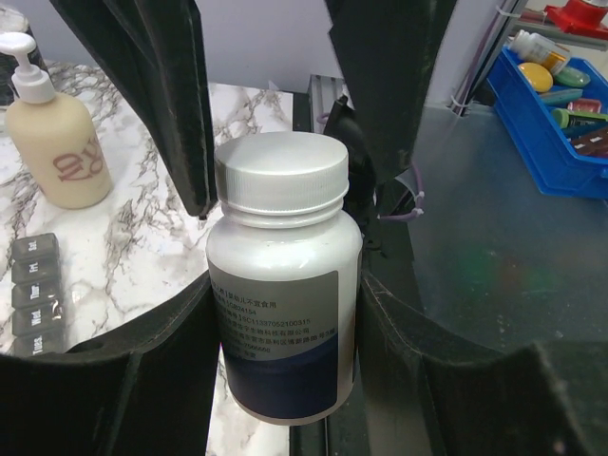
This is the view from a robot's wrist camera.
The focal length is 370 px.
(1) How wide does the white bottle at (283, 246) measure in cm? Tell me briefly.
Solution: Approximately 4.4 cm.
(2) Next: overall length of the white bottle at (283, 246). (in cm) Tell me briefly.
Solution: 9.7 cm or so.
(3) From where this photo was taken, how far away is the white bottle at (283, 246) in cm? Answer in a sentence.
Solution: The depth is 10.0 cm.
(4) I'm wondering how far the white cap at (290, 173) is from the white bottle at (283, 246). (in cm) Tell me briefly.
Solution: Straight line: 2.0 cm.
